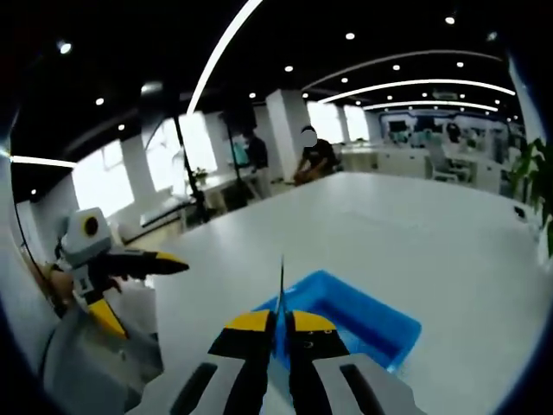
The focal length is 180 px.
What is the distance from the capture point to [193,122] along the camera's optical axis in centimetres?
346.9

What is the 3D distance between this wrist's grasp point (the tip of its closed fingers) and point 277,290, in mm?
194

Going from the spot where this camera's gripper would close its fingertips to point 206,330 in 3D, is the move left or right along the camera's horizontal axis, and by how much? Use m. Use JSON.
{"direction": "left", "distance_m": 0.120}

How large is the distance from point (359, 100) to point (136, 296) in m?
7.085

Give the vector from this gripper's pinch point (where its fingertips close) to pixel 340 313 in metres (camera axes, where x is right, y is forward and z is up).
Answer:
(0.083, 0.098, -0.065)

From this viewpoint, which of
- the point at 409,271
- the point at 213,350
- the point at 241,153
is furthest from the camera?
the point at 241,153

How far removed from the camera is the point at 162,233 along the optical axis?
3.355 meters

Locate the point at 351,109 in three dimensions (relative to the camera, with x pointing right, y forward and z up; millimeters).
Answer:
(2462, 4991, 3848)

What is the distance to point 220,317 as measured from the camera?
0.267 metres

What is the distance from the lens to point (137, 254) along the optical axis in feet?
0.631

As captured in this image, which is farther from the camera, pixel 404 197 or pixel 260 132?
pixel 260 132

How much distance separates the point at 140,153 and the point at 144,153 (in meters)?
0.114

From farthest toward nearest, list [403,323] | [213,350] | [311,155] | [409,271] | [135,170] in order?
[135,170], [311,155], [409,271], [403,323], [213,350]

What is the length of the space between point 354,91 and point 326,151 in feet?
11.302

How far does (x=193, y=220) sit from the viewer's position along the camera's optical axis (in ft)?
7.159

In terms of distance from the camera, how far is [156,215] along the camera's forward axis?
68.1cm

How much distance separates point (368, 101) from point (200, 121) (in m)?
5.382

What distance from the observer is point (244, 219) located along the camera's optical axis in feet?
2.287

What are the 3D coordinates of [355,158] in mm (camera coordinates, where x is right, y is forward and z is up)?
(1446, 3081, 1206)

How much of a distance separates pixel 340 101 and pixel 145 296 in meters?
6.559

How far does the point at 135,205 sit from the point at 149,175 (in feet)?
2.504

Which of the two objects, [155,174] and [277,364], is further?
[155,174]

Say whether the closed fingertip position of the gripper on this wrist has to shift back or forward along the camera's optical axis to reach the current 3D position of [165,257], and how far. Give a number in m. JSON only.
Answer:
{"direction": "forward", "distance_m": 0.081}

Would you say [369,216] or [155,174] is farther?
[155,174]

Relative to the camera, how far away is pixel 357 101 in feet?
16.139

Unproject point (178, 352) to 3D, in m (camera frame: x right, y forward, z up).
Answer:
(-0.156, 0.200, -0.201)

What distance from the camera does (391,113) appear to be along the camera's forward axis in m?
4.230
